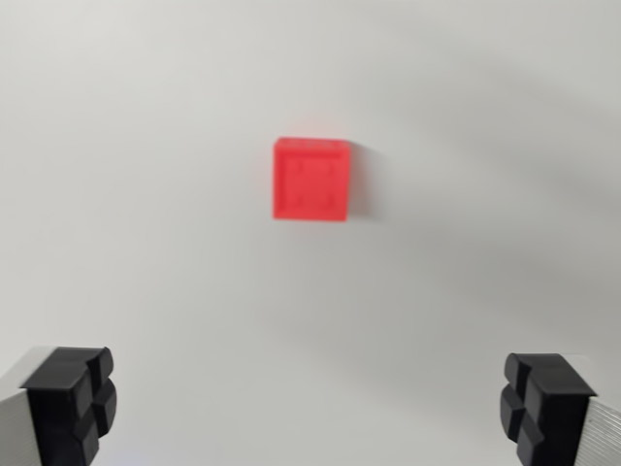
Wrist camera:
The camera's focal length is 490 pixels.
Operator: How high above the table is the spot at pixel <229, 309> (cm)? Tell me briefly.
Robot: It's 0.0 centimetres up.
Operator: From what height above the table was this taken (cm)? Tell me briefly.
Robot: The camera is at 39.6 centimetres.
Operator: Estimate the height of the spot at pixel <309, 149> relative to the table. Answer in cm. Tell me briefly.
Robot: Its height is 4.9 centimetres.
